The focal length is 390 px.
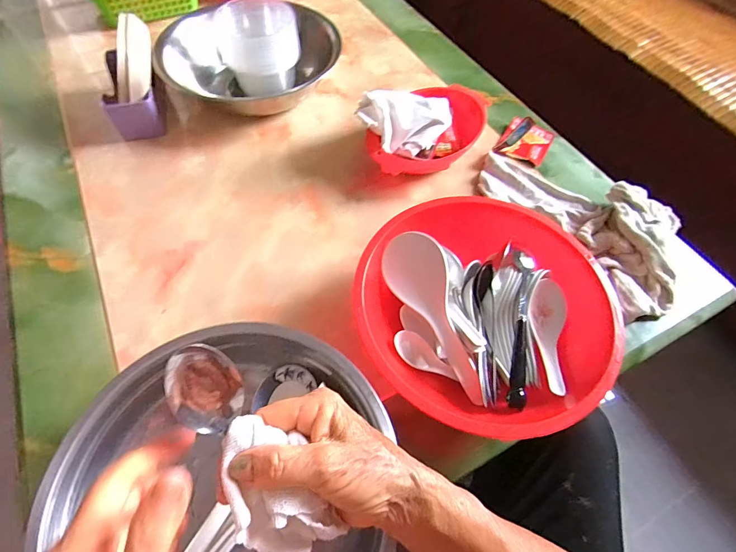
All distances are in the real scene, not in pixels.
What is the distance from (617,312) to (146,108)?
2.104 feet

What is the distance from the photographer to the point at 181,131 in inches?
23.30

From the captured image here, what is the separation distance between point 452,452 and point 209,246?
372 millimetres

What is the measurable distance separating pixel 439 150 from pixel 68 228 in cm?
50.6

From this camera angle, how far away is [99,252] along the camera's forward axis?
0.479 metres

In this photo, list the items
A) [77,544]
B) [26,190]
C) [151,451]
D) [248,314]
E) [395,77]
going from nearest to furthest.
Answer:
[77,544] → [151,451] → [248,314] → [26,190] → [395,77]

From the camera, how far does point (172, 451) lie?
231 mm

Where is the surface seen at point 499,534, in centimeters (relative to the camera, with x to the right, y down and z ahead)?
(8.5, 16.8, 25.1)

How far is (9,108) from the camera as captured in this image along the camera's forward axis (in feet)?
1.973

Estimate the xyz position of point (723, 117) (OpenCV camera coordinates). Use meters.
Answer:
(0.708, -0.315, 0.769)

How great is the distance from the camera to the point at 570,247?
1.328ft

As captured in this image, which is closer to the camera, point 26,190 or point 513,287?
point 513,287

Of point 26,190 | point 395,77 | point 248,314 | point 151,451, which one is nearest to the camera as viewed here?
point 151,451

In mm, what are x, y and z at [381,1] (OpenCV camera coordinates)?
(30, -592, 836)

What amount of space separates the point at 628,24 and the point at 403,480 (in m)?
1.147

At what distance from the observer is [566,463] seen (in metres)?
0.406

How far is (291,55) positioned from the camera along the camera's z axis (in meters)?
0.604

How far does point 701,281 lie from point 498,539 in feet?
1.671

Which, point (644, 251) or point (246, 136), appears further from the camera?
point (246, 136)

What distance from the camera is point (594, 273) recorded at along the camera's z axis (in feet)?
1.299

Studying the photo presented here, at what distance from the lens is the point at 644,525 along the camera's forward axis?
2.690 ft

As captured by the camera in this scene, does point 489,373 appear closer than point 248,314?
Yes

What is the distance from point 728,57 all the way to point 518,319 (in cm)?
88.8
